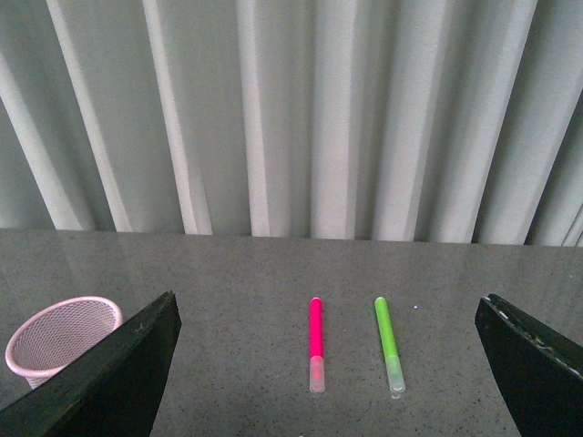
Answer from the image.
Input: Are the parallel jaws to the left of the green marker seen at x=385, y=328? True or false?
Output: True.
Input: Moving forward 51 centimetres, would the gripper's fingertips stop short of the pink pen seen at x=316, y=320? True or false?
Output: False.
